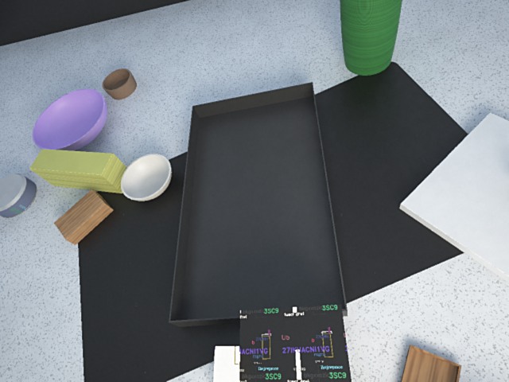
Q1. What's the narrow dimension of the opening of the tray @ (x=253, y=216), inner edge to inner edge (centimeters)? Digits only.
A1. 22.2

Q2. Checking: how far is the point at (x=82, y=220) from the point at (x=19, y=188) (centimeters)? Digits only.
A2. 17.6

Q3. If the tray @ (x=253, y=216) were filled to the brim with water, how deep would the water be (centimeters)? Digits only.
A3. 3.1

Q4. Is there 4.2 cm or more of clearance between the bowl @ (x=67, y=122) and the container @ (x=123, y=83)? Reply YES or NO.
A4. NO

